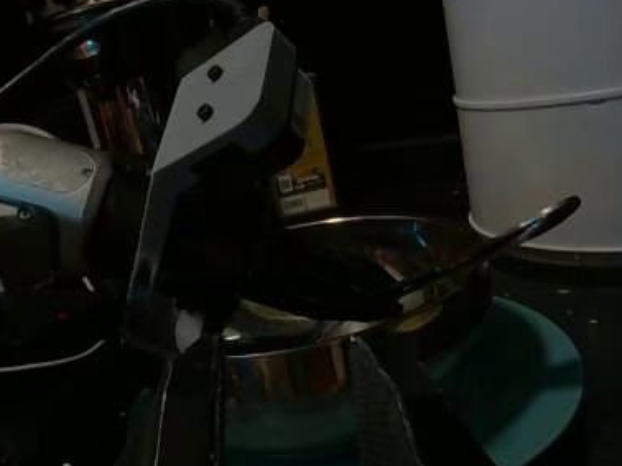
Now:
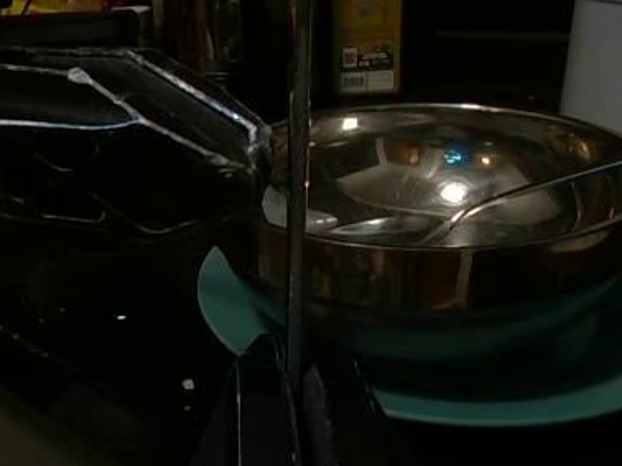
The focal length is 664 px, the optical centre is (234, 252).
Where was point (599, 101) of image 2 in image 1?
[496, 193]
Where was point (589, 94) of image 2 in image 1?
[487, 188]
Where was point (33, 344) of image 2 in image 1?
out of view
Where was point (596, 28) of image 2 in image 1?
[477, 131]
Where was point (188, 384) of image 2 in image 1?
out of view
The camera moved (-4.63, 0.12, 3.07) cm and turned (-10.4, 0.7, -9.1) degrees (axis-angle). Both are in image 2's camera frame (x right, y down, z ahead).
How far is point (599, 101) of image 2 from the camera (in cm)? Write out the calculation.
Same point in image 1: (496, 193)
Lens distortion: small
Without the rotation = (496, 193) rotated by (10.4, -0.7, 9.1) degrees = (510, 113)
Shift in x = 510 - 599 = -89 px
Pixels from centre = 510 - 234 = 276 px
Depth = (focal length · move right - pixels from centre · move ahead) / shift = (664 · (-4.63) - 276 · 3.07) / (-89) = (-3074.32 - 847.32) / (-89) = -3921.64 / (-89) = 44.1 cm
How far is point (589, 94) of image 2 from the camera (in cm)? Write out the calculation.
Same point in image 1: (487, 188)
Lens distortion: small
Without the rotation = (487, 188) rotated by (10.4, -0.7, 9.1) degrees = (502, 106)
Shift in x = 502 - 589 = -87 px
Pixels from centre = 502 - 234 = 268 px
Depth = (focal length · move right - pixels from centre · move ahead) / shift = (664 · (-4.63) - 268 · 3.07) / (-87) = (-3074.32 - 822.76) / (-87) = -3897.08 / (-87) = 44.8 cm
